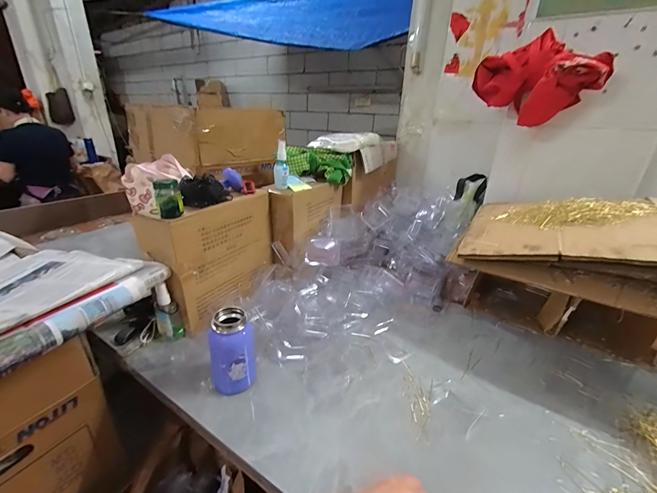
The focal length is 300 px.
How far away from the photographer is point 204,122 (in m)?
0.844

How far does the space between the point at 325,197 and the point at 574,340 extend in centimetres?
72.7

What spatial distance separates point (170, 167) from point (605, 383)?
1.113 m

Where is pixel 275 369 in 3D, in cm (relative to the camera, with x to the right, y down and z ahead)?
(-10.4, 24.2, 58.6)

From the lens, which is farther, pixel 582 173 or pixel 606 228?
pixel 582 173

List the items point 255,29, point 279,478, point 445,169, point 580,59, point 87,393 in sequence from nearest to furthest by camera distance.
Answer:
point 279,478
point 87,393
point 580,59
point 445,169
point 255,29

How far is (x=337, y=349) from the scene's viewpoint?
2.067 feet

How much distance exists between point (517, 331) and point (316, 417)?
0.540 metres

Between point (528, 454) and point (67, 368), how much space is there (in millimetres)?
765

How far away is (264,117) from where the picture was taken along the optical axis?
97.6cm

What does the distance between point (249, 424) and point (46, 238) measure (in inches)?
49.62

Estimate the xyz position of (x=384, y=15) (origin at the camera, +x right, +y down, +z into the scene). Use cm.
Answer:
(36.8, -151.2, 195.3)

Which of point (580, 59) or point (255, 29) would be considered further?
point (255, 29)

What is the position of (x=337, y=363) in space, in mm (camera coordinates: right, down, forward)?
(18, 235, 600)

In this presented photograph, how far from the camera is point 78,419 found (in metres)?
0.556

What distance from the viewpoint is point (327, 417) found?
49.8cm

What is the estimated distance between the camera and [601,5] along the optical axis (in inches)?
28.04

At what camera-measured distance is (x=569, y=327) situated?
2.529ft

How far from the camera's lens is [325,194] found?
893 millimetres

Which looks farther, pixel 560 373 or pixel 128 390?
pixel 128 390

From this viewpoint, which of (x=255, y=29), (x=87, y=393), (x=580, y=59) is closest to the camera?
(x=87, y=393)

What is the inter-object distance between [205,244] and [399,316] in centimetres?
48.4

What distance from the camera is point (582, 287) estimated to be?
548 millimetres
